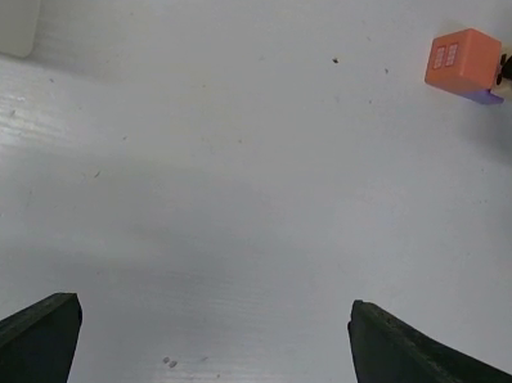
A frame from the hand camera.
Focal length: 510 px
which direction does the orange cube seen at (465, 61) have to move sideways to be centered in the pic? left
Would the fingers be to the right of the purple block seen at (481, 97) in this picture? No.
